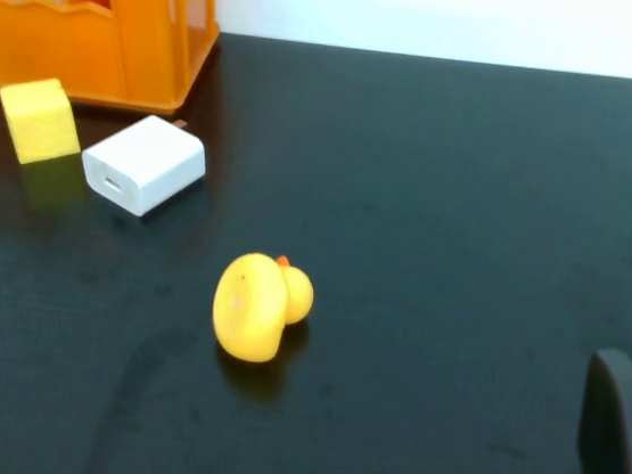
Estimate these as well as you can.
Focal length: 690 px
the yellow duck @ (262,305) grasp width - 5 centimetres
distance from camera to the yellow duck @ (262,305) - 33 centimetres
